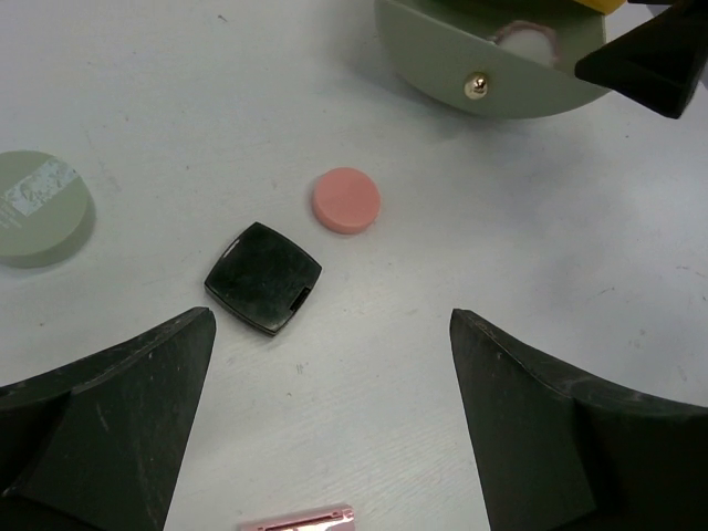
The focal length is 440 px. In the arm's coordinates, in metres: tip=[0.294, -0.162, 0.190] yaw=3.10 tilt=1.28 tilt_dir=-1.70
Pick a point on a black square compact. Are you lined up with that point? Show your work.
Black square compact: at (262, 278)
Spot straight below the gripper: (268, 382)
Gap right in the picture: about -0.012 m
Gap up in the picture: about 0.070 m
Picture right, in the arm's axes = (cos(yaw), sin(yaw)) = (cos(3.10), sin(3.10)) = (-0.999, 0.042)
Picture up, in the arm's axes = (-sin(yaw), cos(yaw)) = (-0.042, -0.999)
Move = gap right * picture right + gap up * picture up = -0.012 * (-0.999, 0.042) + 0.070 * (-0.042, -0.999) = (0.009, -0.070) m
Target = tip + move = (0.294, -0.162) + (0.009, -0.070) = (0.303, -0.232) m
Distance to move = sqrt(0.009^2 + (-0.070)^2) = 0.071 m
Lined up (within 0.02 m)? 0.071 >= 0.02, so no
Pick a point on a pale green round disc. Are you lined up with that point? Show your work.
Pale green round disc: at (39, 208)
Spot straight below the gripper: (268, 382)
Gap right in the picture: about -0.158 m
Gap up in the picture: about 0.100 m
Picture right, in the arm's axes = (cos(yaw), sin(yaw)) = (cos(3.10), sin(3.10)) = (-0.999, 0.042)
Picture up, in the arm's axes = (-sin(yaw), cos(yaw)) = (-0.042, -0.999)
Move = gap right * picture right + gap up * picture up = -0.158 * (-0.999, 0.042) + 0.100 * (-0.042, -0.999) = (0.154, -0.107) m
Target = tip + move = (0.294, -0.162) + (0.154, -0.107) = (0.448, -0.269) m
Distance to move = sqrt(0.154^2 + (-0.107)^2) = 0.188 m
Lined up (within 0.02 m)? 0.188 >= 0.02, so no
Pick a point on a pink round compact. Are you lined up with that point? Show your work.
Pink round compact: at (345, 200)
Spot straight below the gripper: (268, 382)
Gap right in the picture: about 0.050 m
Gap up in the picture: about 0.143 m
Picture right, in the arm's axes = (cos(yaw), sin(yaw)) = (cos(3.10), sin(3.10)) = (-0.999, 0.042)
Picture up, in the arm's axes = (-sin(yaw), cos(yaw)) = (-0.042, -0.999)
Move = gap right * picture right + gap up * picture up = 0.050 * (-0.999, 0.042) + 0.143 * (-0.042, -0.999) = (-0.056, -0.141) m
Target = tip + move = (0.294, -0.162) + (-0.056, -0.141) = (0.238, -0.303) m
Distance to move = sqrt((-0.056)^2 + (-0.141)^2) = 0.152 m
Lined up (within 0.02 m)? 0.152 >= 0.02, so no
